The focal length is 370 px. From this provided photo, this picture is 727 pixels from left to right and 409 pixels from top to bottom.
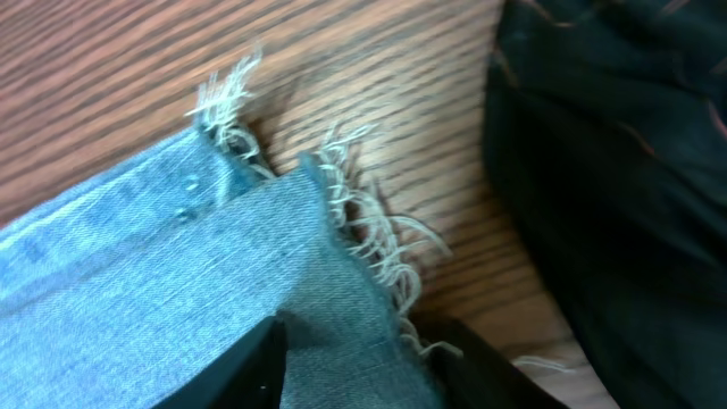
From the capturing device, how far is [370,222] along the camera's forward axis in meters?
0.098

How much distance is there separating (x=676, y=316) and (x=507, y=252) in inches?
1.34

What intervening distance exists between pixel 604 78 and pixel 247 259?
3.68 inches

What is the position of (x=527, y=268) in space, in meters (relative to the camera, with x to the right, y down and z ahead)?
(0.042, 0.016, 0.092)

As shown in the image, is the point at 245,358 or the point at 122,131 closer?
the point at 245,358

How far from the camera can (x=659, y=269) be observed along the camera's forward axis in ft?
0.243

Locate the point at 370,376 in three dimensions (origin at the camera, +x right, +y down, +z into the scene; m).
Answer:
(0.003, 0.045, 0.096)

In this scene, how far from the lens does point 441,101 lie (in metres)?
0.092

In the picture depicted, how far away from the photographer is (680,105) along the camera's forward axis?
0.073 meters

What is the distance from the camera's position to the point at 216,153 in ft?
0.318

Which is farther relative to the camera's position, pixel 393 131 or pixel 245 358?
pixel 393 131

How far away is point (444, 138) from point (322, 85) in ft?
0.114

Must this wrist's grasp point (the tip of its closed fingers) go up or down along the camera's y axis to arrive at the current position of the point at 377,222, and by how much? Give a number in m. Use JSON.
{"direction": "up", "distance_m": 0.030}

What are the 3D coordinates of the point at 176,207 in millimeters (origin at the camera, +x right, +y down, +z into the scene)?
(-51, 1, 103)

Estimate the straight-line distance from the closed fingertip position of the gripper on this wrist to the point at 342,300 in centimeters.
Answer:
1.0

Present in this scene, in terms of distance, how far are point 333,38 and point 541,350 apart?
0.316ft

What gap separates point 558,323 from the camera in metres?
0.092

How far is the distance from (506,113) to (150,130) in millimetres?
98

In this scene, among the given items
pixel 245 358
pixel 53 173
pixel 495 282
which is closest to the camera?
pixel 245 358

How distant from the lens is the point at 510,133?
0.078m

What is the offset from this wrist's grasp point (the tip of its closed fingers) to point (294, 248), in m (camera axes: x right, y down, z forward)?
(-0.017, -0.023, 0.003)

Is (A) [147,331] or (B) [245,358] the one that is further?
(A) [147,331]

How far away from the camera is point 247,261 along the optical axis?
10.0 cm

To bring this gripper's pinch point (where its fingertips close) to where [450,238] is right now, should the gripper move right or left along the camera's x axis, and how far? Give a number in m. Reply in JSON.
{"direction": "right", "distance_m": 0.023}

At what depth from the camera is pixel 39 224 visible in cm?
11.0

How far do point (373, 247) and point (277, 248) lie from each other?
2.5 cm

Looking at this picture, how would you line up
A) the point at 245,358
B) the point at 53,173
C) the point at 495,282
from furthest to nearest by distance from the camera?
the point at 53,173, the point at 495,282, the point at 245,358
